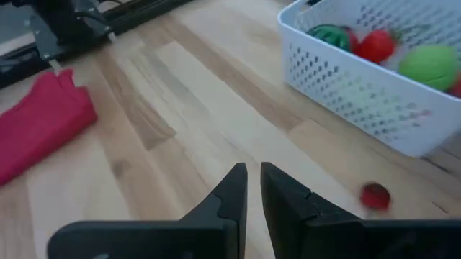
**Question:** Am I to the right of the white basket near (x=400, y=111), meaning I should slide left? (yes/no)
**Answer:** No

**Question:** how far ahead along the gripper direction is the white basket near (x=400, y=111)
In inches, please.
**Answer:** About 3.7 in

